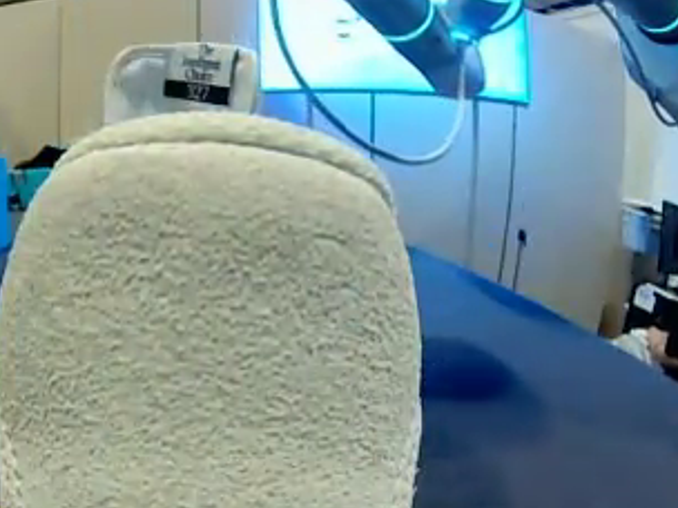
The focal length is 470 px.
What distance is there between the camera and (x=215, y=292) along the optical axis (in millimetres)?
50

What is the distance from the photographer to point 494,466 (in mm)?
197

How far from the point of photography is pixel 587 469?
200 millimetres

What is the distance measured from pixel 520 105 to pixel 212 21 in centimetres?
142.0

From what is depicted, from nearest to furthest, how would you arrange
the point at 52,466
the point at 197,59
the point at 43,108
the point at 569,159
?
1. the point at 52,466
2. the point at 197,59
3. the point at 43,108
4. the point at 569,159

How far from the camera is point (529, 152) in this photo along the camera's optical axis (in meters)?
2.417

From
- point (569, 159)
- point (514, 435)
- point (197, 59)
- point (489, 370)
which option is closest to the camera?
point (197, 59)

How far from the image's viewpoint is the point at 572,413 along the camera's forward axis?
259mm

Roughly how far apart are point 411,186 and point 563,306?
46.70 inches

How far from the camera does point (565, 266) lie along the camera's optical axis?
254.3cm

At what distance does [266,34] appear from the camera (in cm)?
181.3

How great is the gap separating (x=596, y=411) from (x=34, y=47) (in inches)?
106.02

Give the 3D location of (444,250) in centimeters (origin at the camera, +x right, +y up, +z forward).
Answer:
(53.9, 2.9, 235.6)

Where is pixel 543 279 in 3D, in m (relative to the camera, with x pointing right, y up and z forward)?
(1.185, -0.099, 2.535)

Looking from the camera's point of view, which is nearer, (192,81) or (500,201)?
(192,81)

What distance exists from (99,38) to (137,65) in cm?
235.1

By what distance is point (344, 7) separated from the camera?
167.8 cm

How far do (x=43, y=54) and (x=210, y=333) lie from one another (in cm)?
264.9

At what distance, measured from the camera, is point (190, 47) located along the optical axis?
0.184m

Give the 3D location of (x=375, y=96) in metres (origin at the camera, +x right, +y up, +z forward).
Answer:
(0.209, 0.750, 2.192)

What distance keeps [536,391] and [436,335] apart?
10.4 centimetres

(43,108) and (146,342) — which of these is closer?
(146,342)

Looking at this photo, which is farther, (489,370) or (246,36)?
(246,36)
